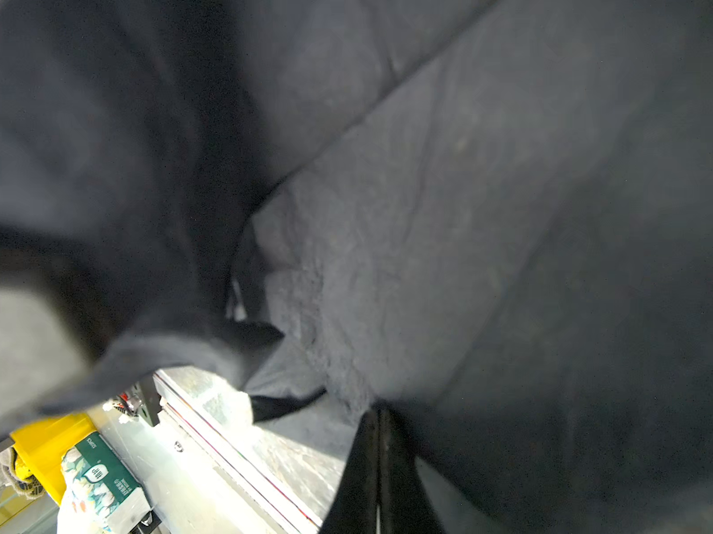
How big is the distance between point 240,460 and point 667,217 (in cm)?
24.2

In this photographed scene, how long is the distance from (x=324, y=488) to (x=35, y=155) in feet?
0.517

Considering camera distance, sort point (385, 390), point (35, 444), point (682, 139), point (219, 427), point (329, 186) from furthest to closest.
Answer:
point (35, 444), point (219, 427), point (385, 390), point (329, 186), point (682, 139)

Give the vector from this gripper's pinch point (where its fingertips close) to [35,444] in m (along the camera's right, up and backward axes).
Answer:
(-0.521, -0.220, -0.437)

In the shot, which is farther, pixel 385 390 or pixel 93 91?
pixel 385 390

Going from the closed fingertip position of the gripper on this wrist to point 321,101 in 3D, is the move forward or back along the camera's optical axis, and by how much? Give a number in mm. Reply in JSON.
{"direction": "back", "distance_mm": 40}

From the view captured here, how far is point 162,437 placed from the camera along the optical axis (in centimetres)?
30.2

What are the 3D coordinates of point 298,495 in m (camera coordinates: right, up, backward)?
(-0.031, -0.118, -0.171)

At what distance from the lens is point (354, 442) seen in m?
0.081

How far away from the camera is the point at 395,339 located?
3.13 inches

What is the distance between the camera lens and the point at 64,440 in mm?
550

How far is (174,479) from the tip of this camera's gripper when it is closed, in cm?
36.3

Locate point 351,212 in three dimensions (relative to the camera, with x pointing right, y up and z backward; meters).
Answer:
(-0.001, 0.011, -0.064)

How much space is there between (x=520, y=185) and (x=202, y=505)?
1.321ft

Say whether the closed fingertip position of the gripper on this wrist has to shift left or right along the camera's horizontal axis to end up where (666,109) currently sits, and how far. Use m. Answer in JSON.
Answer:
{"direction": "right", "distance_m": 0.035}

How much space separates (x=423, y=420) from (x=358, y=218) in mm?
54

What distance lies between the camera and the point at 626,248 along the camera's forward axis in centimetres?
4.3

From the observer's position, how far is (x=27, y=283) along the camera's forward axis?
3.7 cm

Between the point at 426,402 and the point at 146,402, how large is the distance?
10.82 inches

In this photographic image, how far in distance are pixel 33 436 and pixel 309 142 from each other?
0.759 m

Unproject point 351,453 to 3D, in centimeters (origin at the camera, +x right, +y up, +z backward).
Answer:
(-0.1, -4.4, -7.8)

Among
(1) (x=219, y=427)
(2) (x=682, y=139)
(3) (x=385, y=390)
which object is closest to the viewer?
(2) (x=682, y=139)

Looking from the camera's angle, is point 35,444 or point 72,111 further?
point 35,444

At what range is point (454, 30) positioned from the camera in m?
0.042

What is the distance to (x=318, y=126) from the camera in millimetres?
58

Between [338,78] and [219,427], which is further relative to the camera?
[219,427]

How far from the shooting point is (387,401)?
0.289 feet
